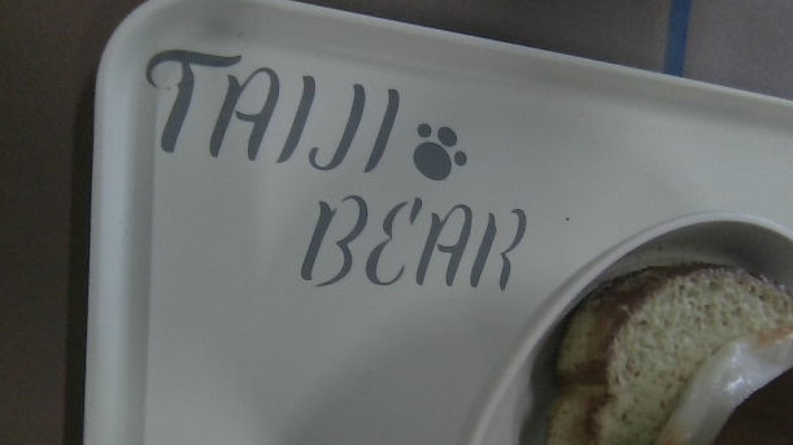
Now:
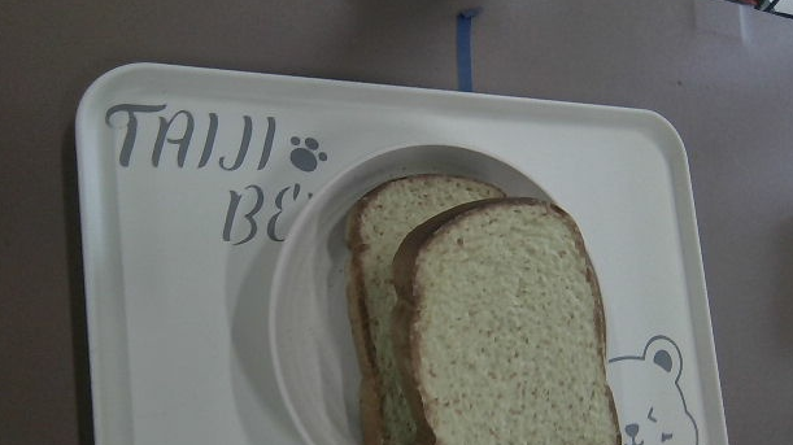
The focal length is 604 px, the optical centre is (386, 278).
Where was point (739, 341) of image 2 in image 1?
out of view
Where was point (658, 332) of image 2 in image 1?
out of view
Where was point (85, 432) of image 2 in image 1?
out of view
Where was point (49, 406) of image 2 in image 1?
out of view
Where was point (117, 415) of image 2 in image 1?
out of view
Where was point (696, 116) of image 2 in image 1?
out of view
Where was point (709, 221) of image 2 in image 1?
out of view
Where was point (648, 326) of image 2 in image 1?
out of view
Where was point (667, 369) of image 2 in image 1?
out of view
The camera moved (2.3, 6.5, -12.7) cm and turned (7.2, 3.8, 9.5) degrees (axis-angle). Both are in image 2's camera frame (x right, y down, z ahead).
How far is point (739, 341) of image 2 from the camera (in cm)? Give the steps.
Same point in image 1: out of view, so can't triangulate
Depth ≈ 43.8 cm
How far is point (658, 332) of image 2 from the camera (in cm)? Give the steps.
Same point in image 1: out of view, so can't triangulate
Depth ≈ 40.7 cm
